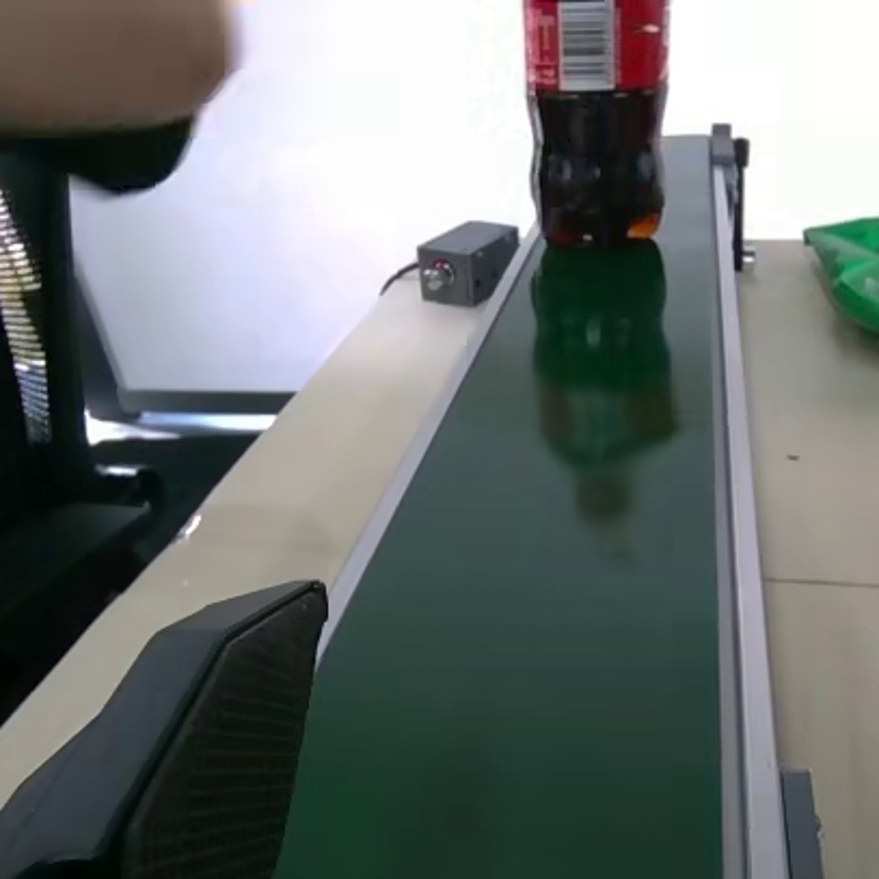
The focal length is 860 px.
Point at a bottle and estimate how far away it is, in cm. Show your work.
Position in the image: (594, 52)
Opposite edges: (532, 124), (659, 124)
Apparent size = 659 - 532 = 127 px
Physical size: about 5.4 cm
Depth = focal length * physical size / apparent size = 860 * 5.4 / 127 = 36.6 cm
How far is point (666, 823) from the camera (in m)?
0.138
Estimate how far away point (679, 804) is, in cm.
14.1
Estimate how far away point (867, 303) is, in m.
0.404
